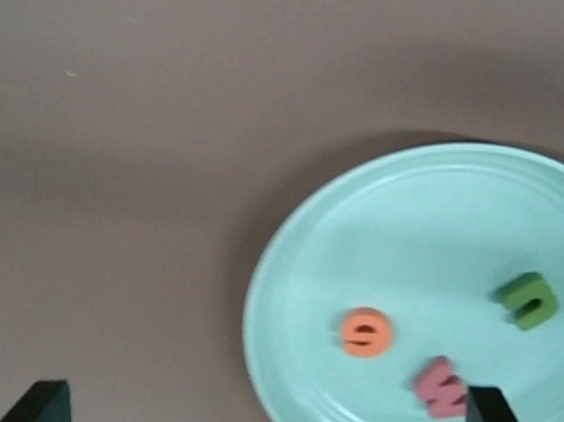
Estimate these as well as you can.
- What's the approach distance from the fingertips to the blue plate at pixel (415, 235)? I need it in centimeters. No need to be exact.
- approximately 16 cm
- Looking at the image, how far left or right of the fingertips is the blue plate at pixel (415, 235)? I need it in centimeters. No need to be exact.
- 6 cm to the right
